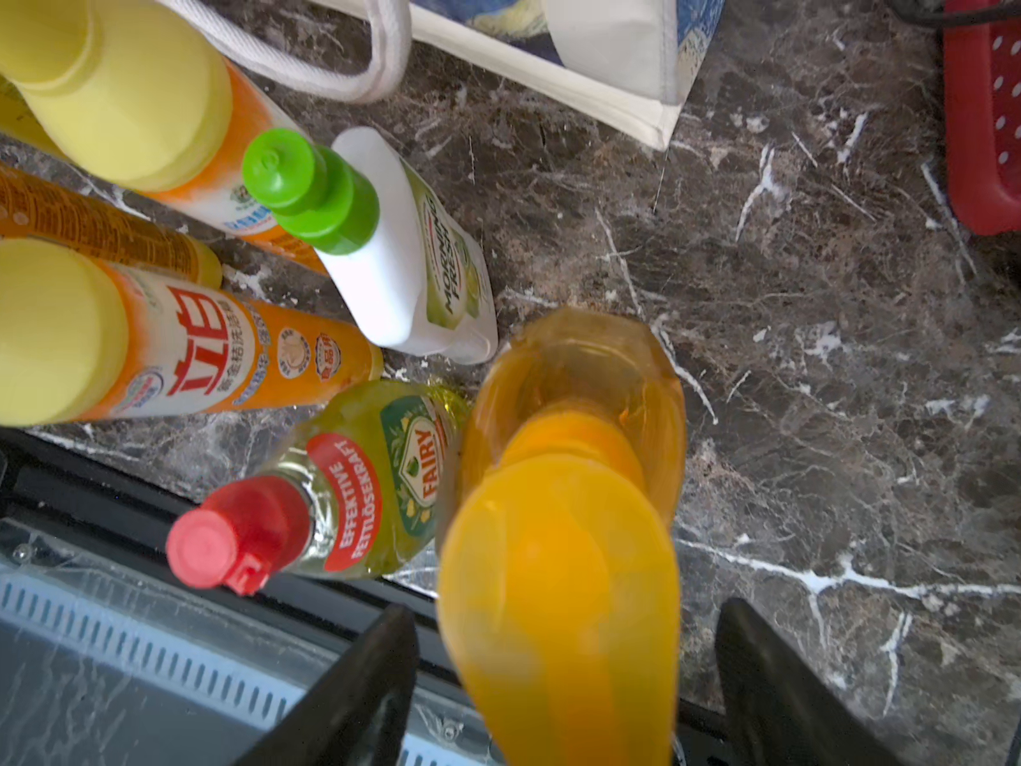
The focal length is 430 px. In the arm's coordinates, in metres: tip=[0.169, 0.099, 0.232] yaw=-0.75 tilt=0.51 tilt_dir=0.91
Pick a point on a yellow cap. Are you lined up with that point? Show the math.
Yellow cap: pixel (64, 320)
Spot straight below the gripper: (582, 467)
Error right in the picture ≈ -0.148 m
Error up in the picture ≈ 0.067 m
Picture right, in the arm's axes = (cos(yaw), sin(yaw)) = (cos(-0.75), sin(-0.75)) = (0.732, -0.682)
Picture up, in the arm's axes = (-sin(yaw), cos(yaw)) = (0.682, 0.732)
Move = error right · picture right + error up · picture up = -0.148 · (0.732, -0.682) + 0.067 · (0.682, 0.732) = (-0.063, 0.150) m
Goal = tip + move = (0.169, 0.099) + (-0.063, 0.150) = (0.106, 0.249) m
Length of the move = √((-0.063)² + 0.150²) = 0.163 m
Lined up (within 0.02 m)? 0.163 ≥ 0.02, so no
